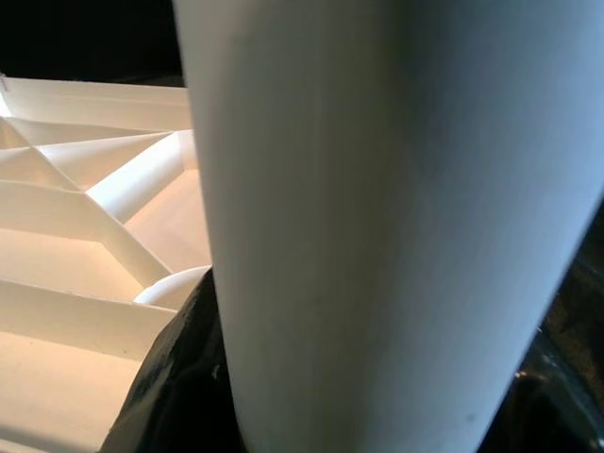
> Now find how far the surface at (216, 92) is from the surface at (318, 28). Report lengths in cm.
Approximately 1.6 cm.
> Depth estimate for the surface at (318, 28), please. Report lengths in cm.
Approximately 3.8 cm.
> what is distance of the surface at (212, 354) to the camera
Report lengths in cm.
Approximately 6.0 cm.
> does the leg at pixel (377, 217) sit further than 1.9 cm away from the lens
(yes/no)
Yes.
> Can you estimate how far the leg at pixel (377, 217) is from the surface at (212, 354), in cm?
Approximately 3.5 cm.
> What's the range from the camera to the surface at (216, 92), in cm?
Approximately 4.8 cm.
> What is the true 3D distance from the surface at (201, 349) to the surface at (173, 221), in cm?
Approximately 14.7 cm.
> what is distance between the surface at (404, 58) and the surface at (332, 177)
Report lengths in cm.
Approximately 1.5 cm.
